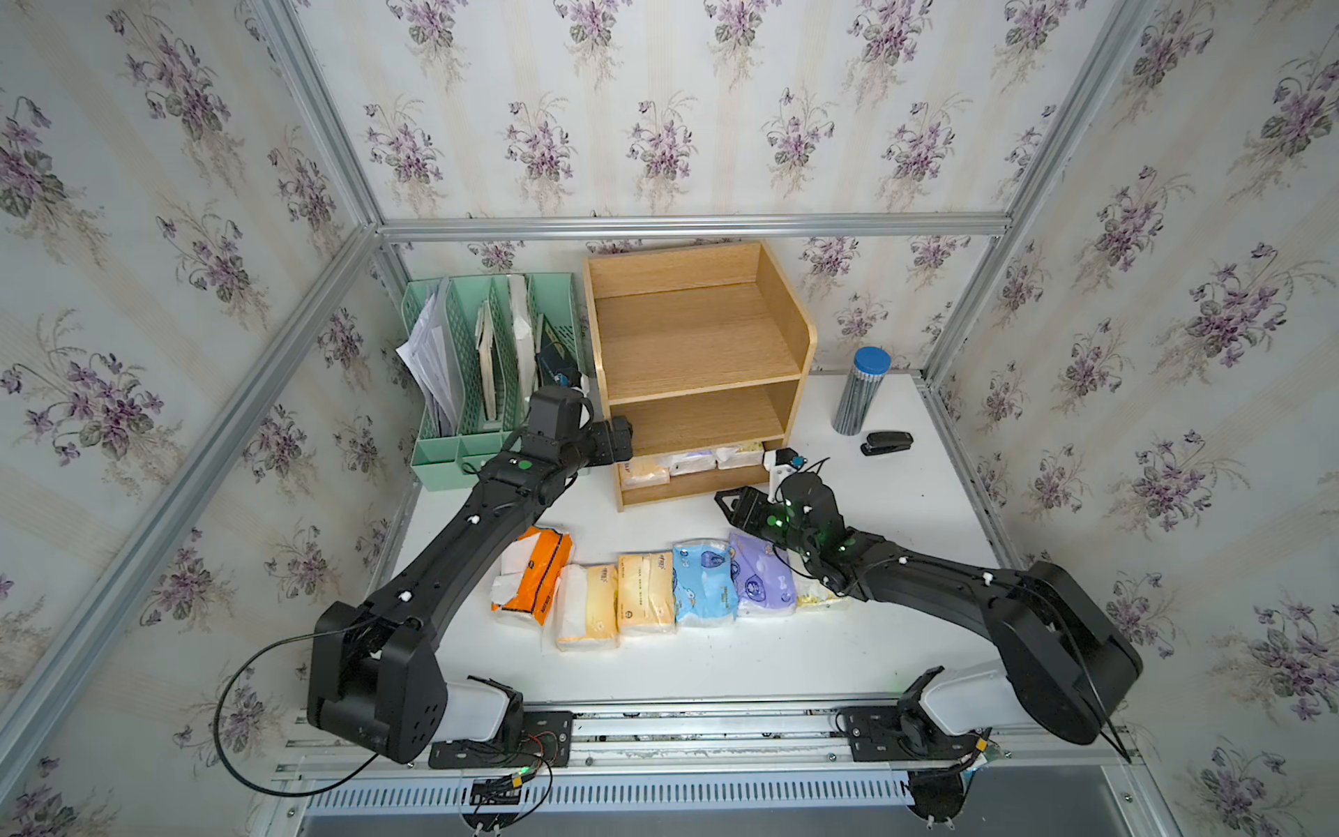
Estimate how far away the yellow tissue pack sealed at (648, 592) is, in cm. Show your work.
Edge pixels: (618, 592), (677, 592)
True size ≈ 9.9 cm
Size in the image = 677 - 618 = 59 px
Focal length ≈ 510 px
Distance from the camera = focal length × true size / size in the image = 510 × 9.9 / 59 = 85.6 cm
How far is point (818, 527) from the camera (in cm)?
67.1
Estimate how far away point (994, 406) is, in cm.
106.5
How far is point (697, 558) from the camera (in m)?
0.904
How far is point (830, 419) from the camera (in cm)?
114.6
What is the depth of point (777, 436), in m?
0.905
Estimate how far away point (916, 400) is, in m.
1.202
